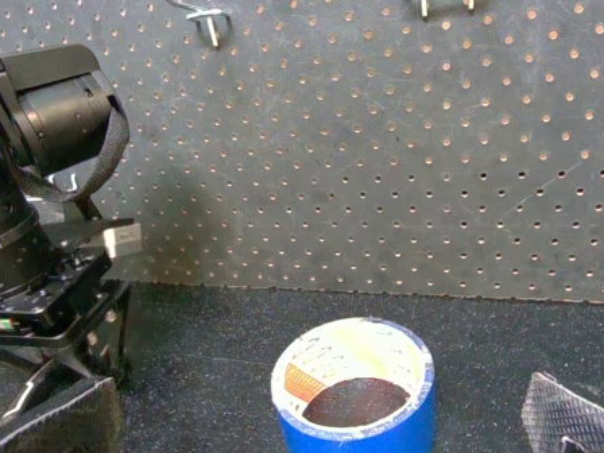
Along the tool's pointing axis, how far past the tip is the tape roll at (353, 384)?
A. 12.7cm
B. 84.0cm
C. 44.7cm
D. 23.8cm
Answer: A
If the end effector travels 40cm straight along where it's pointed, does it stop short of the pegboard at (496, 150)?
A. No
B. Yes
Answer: A
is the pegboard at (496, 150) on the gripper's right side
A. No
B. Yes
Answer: B
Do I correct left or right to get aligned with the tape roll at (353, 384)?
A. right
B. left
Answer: A
